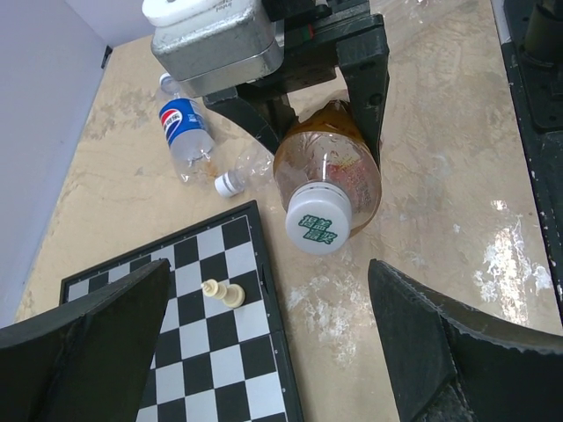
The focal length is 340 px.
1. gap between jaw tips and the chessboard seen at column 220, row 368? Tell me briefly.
Roughly 9.9 inches.
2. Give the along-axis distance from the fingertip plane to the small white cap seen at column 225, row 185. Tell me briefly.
Still 9.4 inches.
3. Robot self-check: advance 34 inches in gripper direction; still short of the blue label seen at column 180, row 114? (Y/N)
N
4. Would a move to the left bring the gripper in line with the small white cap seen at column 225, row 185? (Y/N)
Y
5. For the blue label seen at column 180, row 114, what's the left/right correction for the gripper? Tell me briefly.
Should be 5.5 inches to the left.
